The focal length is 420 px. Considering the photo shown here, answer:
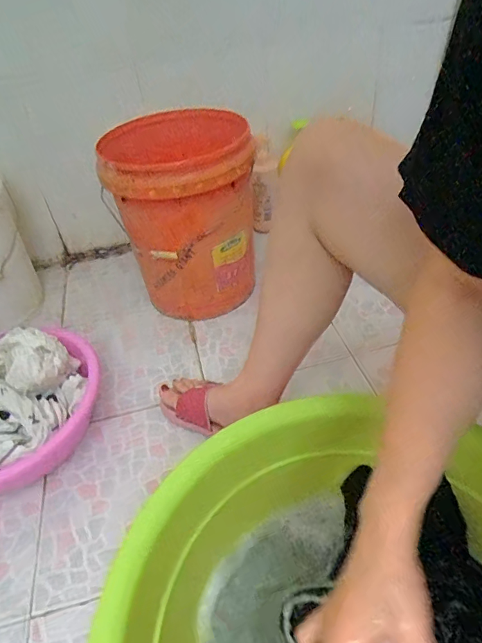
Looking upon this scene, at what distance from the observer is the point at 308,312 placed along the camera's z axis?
0.566 m

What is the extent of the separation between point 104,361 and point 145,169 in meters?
0.416

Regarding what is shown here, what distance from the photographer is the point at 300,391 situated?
843 mm

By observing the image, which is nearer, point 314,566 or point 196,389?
point 314,566

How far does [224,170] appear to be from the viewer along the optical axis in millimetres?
752

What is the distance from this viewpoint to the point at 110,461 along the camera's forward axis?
2.321 ft

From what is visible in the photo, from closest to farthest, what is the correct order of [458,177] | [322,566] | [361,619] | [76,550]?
[361,619] < [458,177] < [322,566] < [76,550]

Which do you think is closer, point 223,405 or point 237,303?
point 223,405

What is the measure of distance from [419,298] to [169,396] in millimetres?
498

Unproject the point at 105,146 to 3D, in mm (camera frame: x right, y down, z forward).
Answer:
(-253, -327, 794)

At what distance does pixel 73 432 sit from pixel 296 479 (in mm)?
357

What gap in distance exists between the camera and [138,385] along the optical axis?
0.836m

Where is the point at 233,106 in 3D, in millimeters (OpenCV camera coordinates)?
(-17, -449, 886)

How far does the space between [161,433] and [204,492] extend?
0.913ft

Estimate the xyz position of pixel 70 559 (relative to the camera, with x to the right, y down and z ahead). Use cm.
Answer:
(-24.2, 33.9, 60.6)

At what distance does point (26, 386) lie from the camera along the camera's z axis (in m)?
0.695

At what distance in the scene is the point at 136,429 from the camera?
755 mm

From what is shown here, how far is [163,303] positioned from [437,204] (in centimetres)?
67.9

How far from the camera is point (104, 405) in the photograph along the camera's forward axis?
0.799 metres

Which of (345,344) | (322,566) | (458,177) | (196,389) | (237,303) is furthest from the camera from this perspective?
(237,303)

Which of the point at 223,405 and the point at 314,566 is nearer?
the point at 314,566

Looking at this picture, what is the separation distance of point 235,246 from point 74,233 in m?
0.568

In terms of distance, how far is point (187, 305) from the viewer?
95.3cm
